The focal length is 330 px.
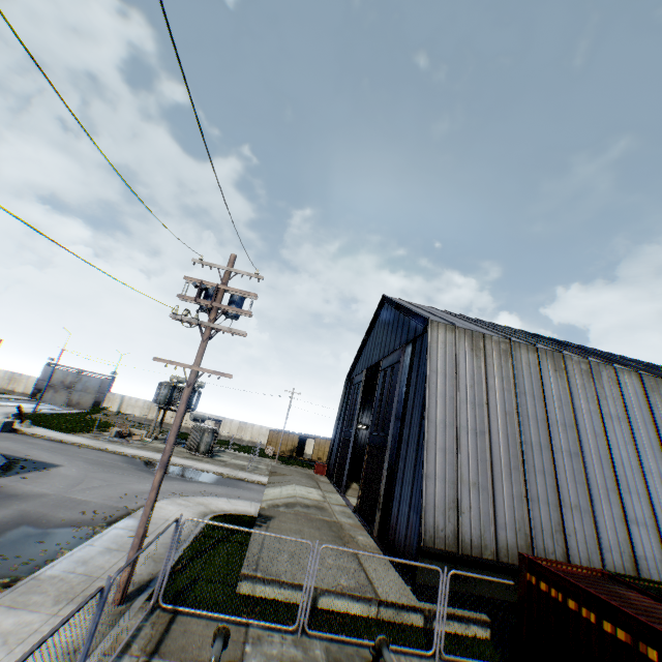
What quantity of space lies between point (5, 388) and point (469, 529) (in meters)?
70.1

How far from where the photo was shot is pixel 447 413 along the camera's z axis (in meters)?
14.4

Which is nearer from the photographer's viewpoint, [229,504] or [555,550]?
[555,550]

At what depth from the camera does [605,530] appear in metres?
13.2

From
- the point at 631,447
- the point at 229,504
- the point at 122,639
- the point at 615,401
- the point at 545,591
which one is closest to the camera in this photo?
the point at 122,639

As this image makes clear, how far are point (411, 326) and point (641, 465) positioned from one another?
12220mm

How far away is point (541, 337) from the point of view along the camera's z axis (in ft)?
82.1

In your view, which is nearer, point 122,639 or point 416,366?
point 122,639

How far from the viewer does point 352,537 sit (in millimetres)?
16188

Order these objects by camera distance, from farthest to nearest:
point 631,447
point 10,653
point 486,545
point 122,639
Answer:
point 631,447 > point 486,545 > point 122,639 > point 10,653

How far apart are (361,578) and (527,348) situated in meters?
12.9

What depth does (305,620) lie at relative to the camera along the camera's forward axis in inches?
339

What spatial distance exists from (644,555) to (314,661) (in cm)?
1382

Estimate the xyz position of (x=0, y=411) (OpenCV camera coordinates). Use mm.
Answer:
(-33635, 8159, 33688)

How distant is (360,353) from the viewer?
3506cm

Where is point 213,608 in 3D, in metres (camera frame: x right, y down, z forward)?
(-3.23, 7.64, 9.10)

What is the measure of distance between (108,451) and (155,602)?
76.1 feet

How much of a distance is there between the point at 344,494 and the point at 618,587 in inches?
806

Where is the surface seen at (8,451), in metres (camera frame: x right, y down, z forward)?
(-19.86, 7.43, 20.41)

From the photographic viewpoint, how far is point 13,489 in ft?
47.7

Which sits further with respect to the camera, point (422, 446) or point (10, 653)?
point (422, 446)

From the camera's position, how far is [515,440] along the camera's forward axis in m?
14.3

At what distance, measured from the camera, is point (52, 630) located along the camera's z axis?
3.97 m
